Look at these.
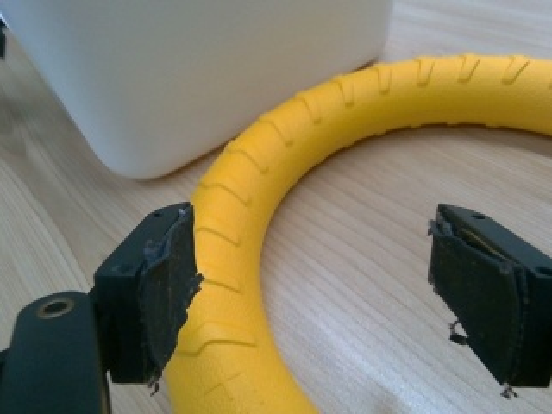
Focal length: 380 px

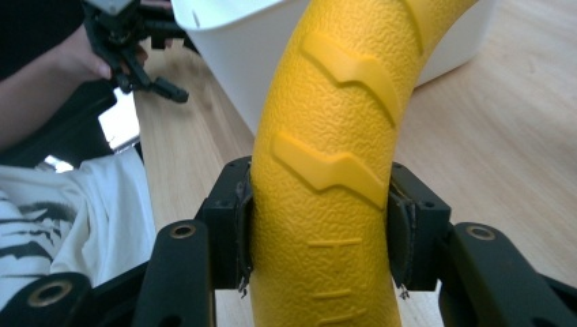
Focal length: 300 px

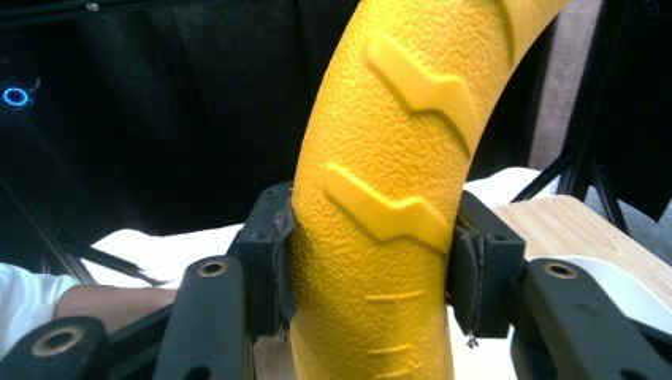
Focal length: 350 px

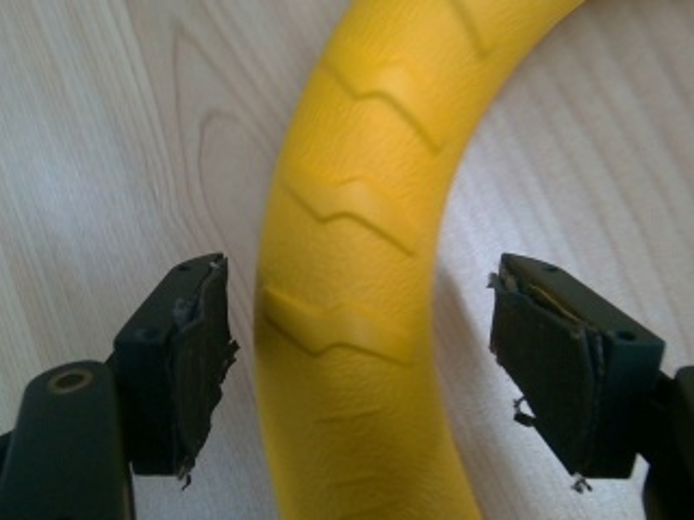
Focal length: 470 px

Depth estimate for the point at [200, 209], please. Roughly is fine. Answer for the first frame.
17 cm.
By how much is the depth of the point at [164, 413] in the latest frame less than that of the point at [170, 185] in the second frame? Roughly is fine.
25 cm.
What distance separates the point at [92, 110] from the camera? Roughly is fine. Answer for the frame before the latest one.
112 cm.
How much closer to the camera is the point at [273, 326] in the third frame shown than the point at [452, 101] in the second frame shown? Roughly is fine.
20 cm.
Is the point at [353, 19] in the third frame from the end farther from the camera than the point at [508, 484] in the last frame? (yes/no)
No.
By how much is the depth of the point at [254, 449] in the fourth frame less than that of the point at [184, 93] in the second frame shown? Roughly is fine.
21 cm.
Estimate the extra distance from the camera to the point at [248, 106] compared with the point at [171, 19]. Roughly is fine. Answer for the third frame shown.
19 cm.
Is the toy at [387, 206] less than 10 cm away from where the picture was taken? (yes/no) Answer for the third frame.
Yes.
